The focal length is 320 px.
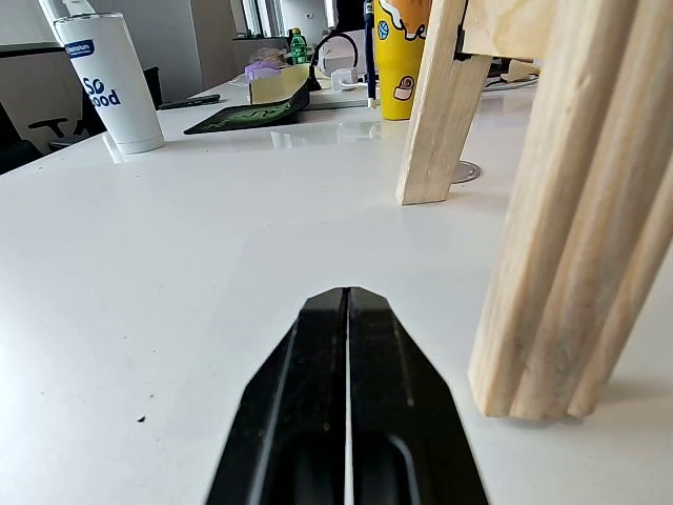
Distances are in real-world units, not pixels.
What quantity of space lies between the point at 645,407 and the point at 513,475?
0.05 m

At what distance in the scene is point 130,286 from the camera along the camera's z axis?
0.19 meters

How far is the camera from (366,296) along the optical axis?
0.09 meters

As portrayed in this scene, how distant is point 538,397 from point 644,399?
42mm

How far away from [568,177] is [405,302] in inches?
3.61

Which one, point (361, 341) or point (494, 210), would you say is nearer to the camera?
point (361, 341)

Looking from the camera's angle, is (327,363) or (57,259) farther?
(57,259)

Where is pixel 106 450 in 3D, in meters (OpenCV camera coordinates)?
(-0.083, 0.061, 0.111)

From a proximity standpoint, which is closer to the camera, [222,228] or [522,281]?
[522,281]

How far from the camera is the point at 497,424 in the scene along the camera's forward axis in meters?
0.10

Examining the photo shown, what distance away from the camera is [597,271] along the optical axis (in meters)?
0.08

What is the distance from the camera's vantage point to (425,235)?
0.674 feet

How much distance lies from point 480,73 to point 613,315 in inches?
6.13

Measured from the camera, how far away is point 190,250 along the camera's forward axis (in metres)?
0.22

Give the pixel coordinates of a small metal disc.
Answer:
(464,172)

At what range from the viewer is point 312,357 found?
67 mm

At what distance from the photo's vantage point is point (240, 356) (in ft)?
0.46

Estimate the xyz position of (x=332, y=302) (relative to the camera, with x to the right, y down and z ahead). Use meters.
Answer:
(-0.003, 0.007, 0.087)
